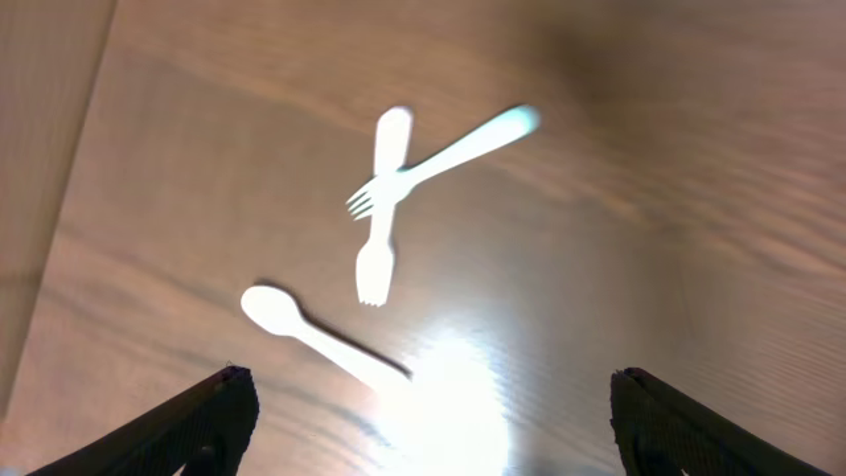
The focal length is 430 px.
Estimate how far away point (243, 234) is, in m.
0.38
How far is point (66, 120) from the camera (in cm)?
40.8
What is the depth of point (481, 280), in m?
0.34
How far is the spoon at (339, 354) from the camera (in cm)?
37.4
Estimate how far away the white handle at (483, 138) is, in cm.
32.9
